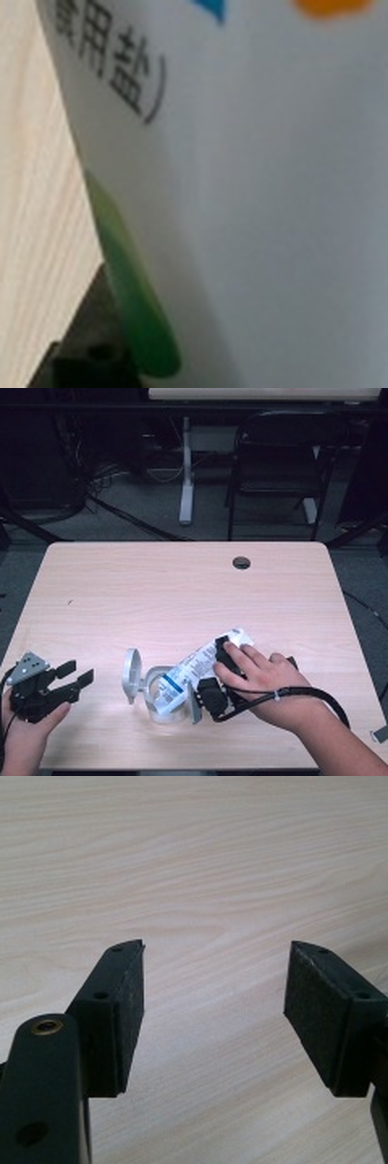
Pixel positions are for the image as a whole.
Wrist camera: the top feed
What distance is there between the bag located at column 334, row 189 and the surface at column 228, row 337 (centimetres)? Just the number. 2.0
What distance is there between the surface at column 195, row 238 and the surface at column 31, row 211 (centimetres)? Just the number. 21.9
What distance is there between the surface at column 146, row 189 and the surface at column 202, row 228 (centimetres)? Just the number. 0.6
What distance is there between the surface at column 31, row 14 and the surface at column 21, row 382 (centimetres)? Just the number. 15.8
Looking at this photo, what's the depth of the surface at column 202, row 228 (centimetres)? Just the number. 6.1
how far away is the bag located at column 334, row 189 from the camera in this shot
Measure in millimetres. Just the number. 52
